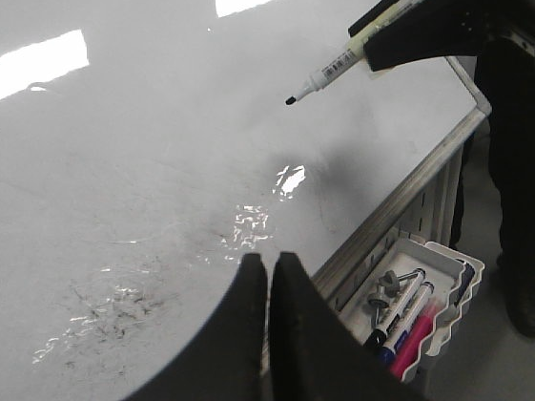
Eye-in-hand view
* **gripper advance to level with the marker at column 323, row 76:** 22.1 cm
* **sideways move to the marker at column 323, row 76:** Right by 4.1 cm
